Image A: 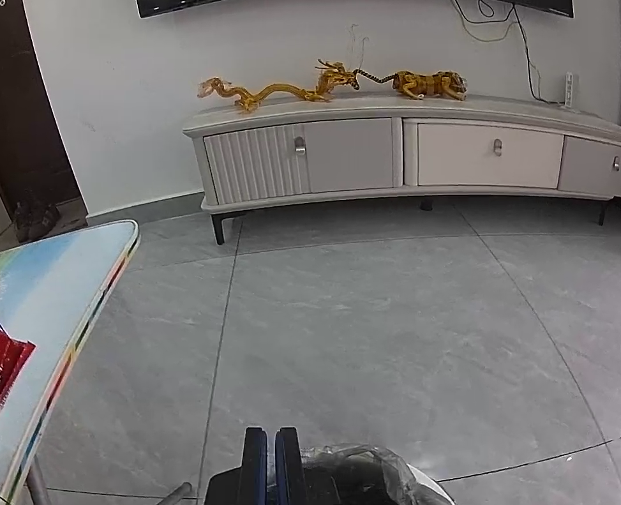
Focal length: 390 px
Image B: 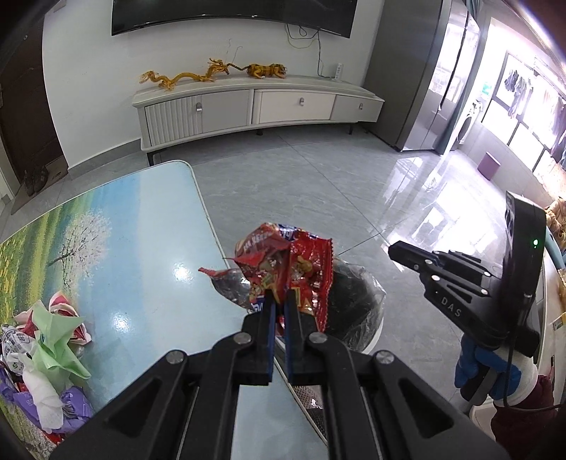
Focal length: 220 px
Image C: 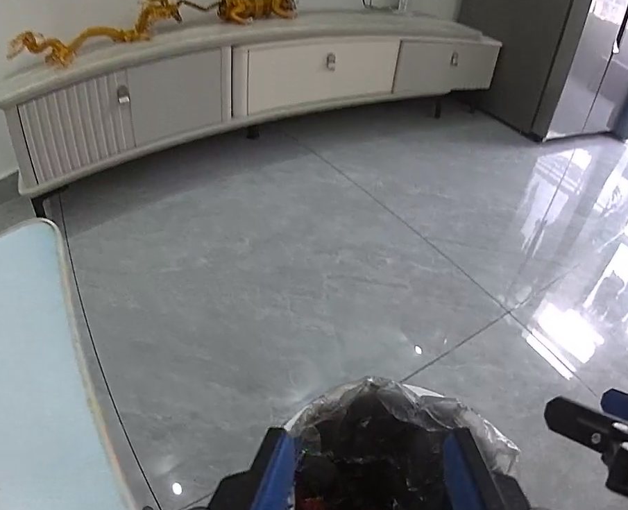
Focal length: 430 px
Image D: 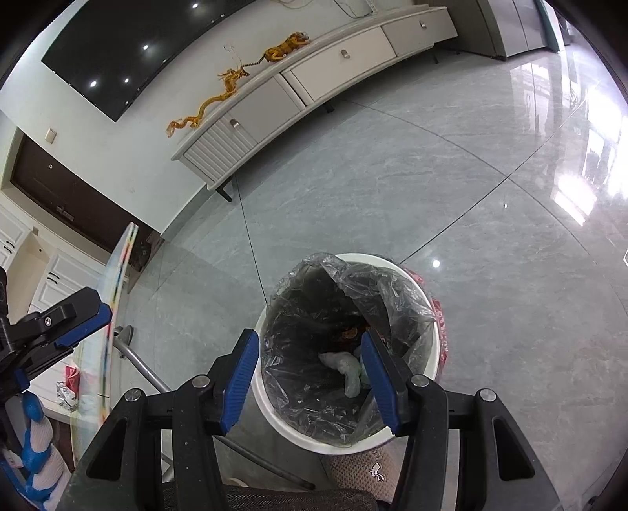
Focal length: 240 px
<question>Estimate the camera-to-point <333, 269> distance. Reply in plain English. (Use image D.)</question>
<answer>In camera coordinates, point <333, 269> has a depth of 27.9 centimetres.</answer>
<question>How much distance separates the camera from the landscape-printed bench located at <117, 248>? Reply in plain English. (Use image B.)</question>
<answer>The range from the camera to the landscape-printed bench located at <117, 248> is 20.6 centimetres.</answer>
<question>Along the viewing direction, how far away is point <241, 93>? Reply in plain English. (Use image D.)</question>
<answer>Relative to the camera, point <241, 93> sits at a depth of 80.9 centimetres.</answer>
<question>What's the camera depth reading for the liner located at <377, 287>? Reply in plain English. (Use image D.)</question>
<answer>The liner located at <377, 287> has a depth from the camera of 24.7 centimetres.</answer>
